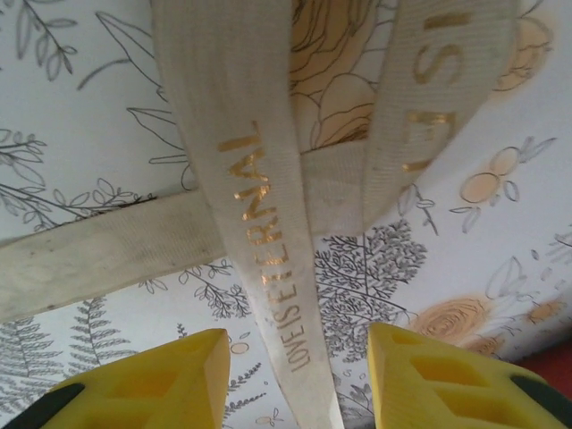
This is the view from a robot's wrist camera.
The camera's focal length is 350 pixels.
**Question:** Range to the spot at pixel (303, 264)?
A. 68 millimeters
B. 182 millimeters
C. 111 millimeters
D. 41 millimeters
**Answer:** C. 111 millimeters

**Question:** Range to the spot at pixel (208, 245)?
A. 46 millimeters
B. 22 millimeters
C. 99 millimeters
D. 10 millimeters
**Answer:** C. 99 millimeters

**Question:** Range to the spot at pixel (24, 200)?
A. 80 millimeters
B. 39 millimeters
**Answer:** A. 80 millimeters

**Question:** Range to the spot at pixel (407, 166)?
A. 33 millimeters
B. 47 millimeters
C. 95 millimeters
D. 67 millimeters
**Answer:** C. 95 millimeters

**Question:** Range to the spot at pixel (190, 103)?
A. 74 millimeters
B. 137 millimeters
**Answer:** A. 74 millimeters

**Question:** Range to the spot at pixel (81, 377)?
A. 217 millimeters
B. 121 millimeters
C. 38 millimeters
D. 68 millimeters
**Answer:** D. 68 millimeters

